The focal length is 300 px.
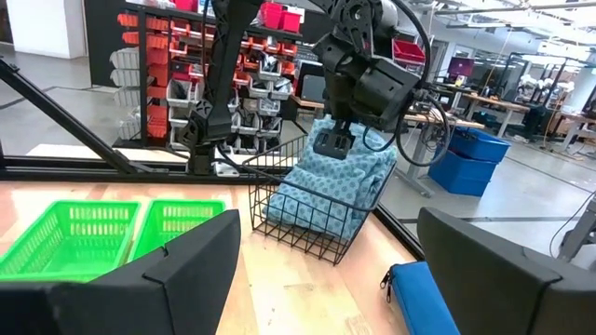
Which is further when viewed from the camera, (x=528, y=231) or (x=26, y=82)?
(x=528, y=231)

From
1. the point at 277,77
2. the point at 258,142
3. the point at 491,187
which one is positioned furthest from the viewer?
the point at 491,187

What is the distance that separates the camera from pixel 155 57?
2.185 metres

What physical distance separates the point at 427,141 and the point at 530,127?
314.5 cm

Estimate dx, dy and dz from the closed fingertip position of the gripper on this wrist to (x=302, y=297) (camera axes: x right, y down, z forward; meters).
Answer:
(-0.008, 0.154, 0.293)

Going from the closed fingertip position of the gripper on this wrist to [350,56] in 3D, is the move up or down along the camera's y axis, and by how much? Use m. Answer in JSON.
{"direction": "up", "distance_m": 0.163}

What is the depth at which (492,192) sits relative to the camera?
3123 millimetres

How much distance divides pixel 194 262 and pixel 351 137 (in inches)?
16.66

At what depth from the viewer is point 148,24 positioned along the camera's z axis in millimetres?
2080

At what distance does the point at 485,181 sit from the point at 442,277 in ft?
10.855

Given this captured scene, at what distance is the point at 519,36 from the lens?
14.782ft

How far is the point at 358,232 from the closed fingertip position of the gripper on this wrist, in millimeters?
487

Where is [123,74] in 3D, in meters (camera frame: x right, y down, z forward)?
(-1.307, -0.695, 2.203)

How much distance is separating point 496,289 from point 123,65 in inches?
103.05

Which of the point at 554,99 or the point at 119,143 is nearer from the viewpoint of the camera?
the point at 119,143

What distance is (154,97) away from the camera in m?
2.301

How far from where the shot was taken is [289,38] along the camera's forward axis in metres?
2.039

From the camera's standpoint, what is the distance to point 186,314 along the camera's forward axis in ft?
0.222

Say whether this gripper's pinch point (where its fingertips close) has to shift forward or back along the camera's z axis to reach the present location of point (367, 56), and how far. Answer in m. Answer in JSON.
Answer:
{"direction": "forward", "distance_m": 0.261}

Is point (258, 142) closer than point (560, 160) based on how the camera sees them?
Yes

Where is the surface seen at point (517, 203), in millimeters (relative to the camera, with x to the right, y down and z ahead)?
(2172, 346, 2972)

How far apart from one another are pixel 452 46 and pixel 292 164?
4.873 m

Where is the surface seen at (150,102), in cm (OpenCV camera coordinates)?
(-117.6, -51.9, 234.6)

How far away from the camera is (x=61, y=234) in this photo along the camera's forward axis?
0.410 meters

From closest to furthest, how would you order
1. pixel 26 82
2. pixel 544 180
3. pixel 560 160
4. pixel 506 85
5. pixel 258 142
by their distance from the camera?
pixel 26 82 → pixel 258 142 → pixel 544 180 → pixel 506 85 → pixel 560 160

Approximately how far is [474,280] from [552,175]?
5.256 metres

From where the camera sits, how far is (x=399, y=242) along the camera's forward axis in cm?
56.3
